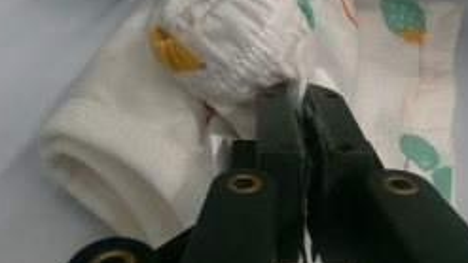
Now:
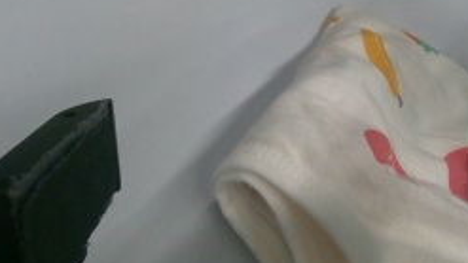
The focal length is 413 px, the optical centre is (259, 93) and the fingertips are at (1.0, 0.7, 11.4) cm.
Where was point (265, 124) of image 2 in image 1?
[81, 77]
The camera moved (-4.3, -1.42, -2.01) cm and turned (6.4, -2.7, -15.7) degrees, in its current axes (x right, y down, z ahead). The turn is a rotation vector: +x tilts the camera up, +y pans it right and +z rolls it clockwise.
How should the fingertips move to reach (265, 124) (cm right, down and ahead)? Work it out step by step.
Same point in image 1: (81, 77)
Lens distortion: small
With the camera's turn undone = (81, 77) rotated by (-6.4, 2.7, 15.7) degrees = (109, 79)
Parallax in x = 109 - 265 = -156 px
Pixels from centre = 109 - 259 = -150 px
Depth = (focal length · move right - pixels from centre · move ahead) / parallax = (413 · (-4.3) - (-150) · (-2.01)) / (-156) = (-1775.9 - 301.5) / (-156) = -2077.4 / (-156) = 13.3 cm
Right of the camera = (x - centre x) · depth / focal length = (265 - 259) · 13.3 / 413 = 0.2 cm
Down from the camera = (y - centre y) · depth / focal length = (124 - 93) · 13.3 / 413 = 1.0 cm
Offset = (right, down, depth) - fingertips = (0.2, 1.0, 13.3) - (1.0, 0.7, 11.4) = (-0.8, 0.3, 1.9) cm
Between the fingers? no
